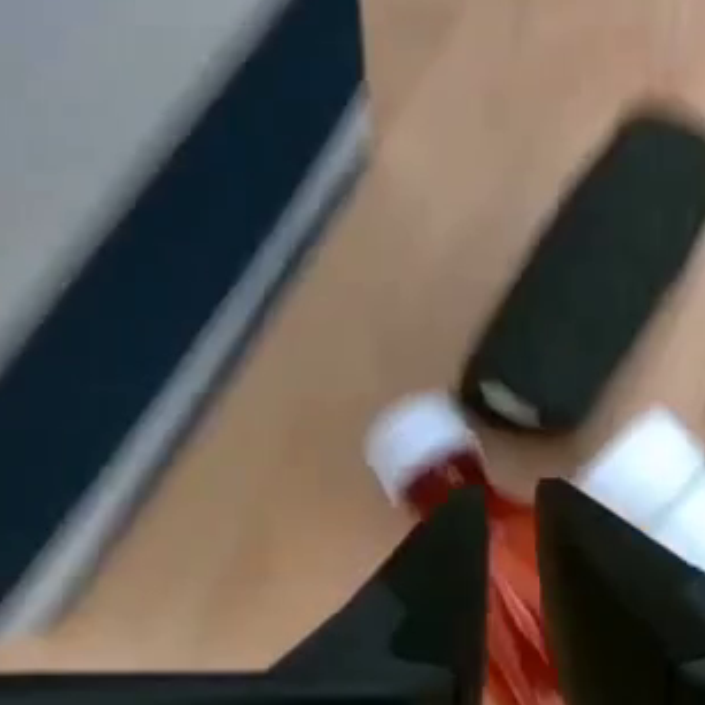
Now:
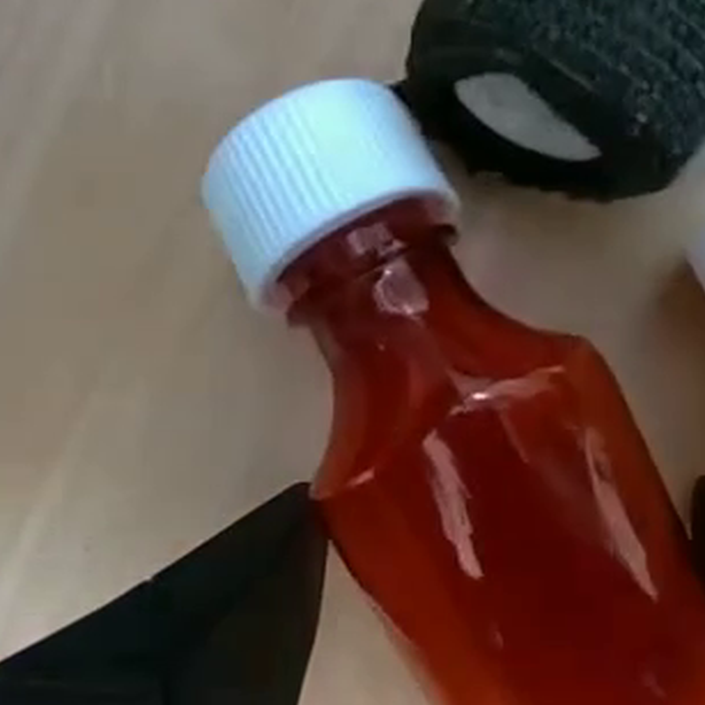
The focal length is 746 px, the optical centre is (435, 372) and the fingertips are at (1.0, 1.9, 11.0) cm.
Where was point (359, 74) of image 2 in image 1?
[438, 385]
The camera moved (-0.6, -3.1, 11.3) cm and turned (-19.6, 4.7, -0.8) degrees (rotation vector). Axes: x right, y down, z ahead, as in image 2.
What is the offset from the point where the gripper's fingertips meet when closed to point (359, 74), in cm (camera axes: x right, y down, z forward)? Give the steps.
Match in image 1: (438, 385)
Lens distortion: small
With the camera's turn undone = (438, 385) rotated by (19.6, -4.7, 0.8) degrees = (376, 120)
Shift in y = 120 - 74 = 46 px
Pixels from centre = 120 - 372 = -252 px
Depth = (focal length * move down - pixels from centre * move ahead) / shift = (746 * (-3.1) - (-252) * 11.3) / 46 = (-2312.6 - (-2847.6)) / 46 = 535 / 46 = 11.6 cm
Right of the camera = (x - centre x) * depth / focal length = (359 - 435) * 11.6 / 746 = -1.2 cm
Down from the camera = (y - centre y) * depth / focal length = (74 - 372) * 11.6 / 746 = -4.6 cm
Offset = (right, down, depth) - fingertips = (-1.2, -4.6, 11.6) - (1.0, 1.9, 11.0) = (-2.2, -6.5, 0.6) cm
Would closing now pinch that exact spot? no
